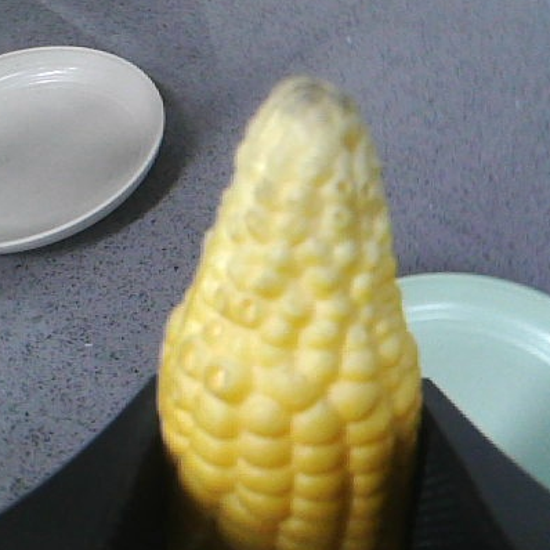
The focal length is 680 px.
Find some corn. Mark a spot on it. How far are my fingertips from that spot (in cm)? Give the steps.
Where the fingertips would meet: pixel (292, 425), depth ≈ 12.0 cm
Corn: pixel (289, 371), depth ≈ 8.5 cm
Ahead = object depth − fingertip depth = 8.5 − 12.0 = -3.5 cm
Right of the fingertips ≈ 0.0 cm
Down from the fingertips ≈ -1.6 cm
Straight-line distance = √(ahead² + right² + down²) = √((-3.5)² + 0.0² + (-1.6)²) = 3.8 cm
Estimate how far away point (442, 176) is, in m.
0.449
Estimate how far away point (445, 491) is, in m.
0.088
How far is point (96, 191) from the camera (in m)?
0.456
